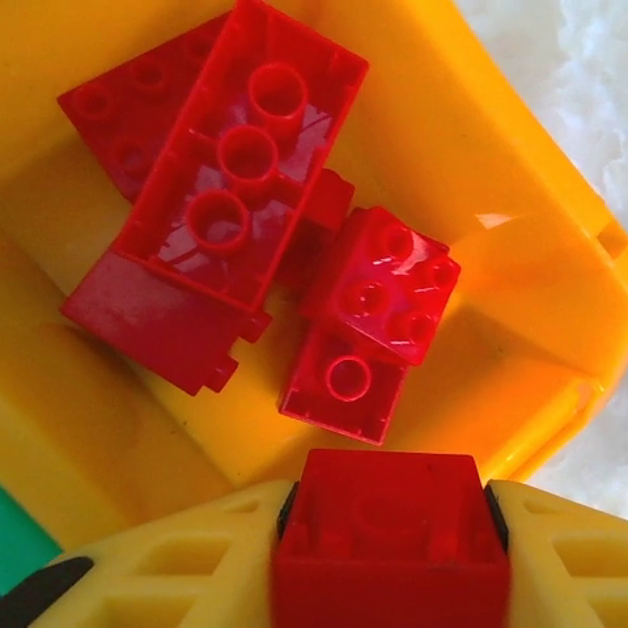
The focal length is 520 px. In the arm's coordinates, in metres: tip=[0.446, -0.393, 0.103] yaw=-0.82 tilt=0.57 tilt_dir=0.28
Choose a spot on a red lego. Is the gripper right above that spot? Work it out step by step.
Red lego: at (390, 556)
Going straight down, the gripper lands at: (390, 506)
Offset right in the picture ≈ -0.007 m
Offset up in the picture ≈ 0.000 m
Picture right, in the arm's axes = (cos(yaw), sin(yaw)) = (cos(-0.82), sin(-0.82)) = (0.682, -0.731)
Picture up, in the arm's axes = (-sin(yaw), cos(yaw)) = (0.731, 0.682)
Move = offset right · picture right + offset up · picture up = -0.007 · (0.682, -0.731) + 0.000 · (0.731, 0.682) = (-0.005, 0.005) m
Target = tip + move = (0.446, -0.393) + (-0.005, 0.005) = (0.441, -0.388) m
Distance to move = √((-0.005)² + 0.005²) = 0.007 m
Lined up (within 0.02 m)? 0.007 < 0.02, so yes
